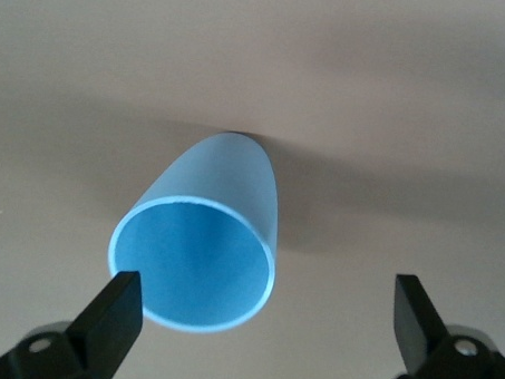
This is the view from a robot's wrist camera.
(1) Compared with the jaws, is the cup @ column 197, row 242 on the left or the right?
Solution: left
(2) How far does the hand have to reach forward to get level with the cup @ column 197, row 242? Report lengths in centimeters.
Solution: 9.6 cm
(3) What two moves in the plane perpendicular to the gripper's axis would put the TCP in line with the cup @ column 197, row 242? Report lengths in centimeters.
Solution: 5.0 cm to the left, 2.2 cm down
